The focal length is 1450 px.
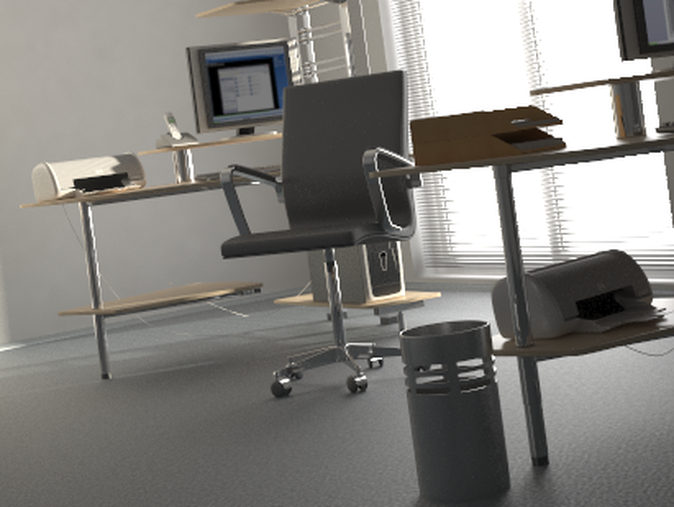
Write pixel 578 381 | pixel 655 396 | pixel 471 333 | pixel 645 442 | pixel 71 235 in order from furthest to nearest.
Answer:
pixel 71 235
pixel 578 381
pixel 655 396
pixel 645 442
pixel 471 333

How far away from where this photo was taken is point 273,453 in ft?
13.2

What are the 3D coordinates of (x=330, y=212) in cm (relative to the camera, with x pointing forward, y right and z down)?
(523, -2, -15)

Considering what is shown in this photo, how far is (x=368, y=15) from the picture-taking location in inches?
305

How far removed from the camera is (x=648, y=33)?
389cm

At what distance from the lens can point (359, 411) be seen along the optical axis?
448cm

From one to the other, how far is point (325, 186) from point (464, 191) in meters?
2.27

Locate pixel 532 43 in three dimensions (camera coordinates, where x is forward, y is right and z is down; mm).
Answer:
(6854, 930, -997)

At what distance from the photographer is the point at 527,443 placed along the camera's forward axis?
373 centimetres

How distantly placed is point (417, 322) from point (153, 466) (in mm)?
2449

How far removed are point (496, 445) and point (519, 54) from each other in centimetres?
399

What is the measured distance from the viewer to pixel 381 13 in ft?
25.1

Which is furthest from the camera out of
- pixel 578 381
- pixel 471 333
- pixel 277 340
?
pixel 277 340

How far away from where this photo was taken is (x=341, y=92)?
524 centimetres

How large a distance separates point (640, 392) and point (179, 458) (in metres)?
1.31

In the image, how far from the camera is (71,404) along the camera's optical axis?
211 inches

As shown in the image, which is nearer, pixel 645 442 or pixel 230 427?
pixel 645 442

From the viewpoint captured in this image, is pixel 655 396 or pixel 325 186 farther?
pixel 325 186

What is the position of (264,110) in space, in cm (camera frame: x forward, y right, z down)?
(637, -32, -63)

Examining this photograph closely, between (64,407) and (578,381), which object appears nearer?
(578,381)

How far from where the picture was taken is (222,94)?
6.29 m

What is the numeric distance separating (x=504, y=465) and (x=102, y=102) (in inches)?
192

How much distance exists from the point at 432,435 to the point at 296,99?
2.31 meters
